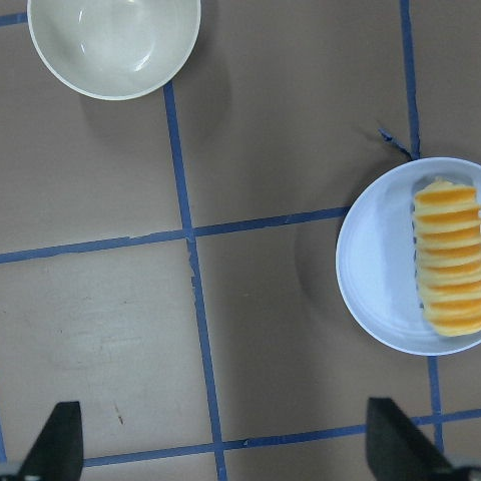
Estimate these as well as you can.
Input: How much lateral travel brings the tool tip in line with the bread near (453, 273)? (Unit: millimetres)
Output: 242 millimetres right.
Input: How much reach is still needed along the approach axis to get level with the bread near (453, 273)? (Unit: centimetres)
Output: 28.7 centimetres.
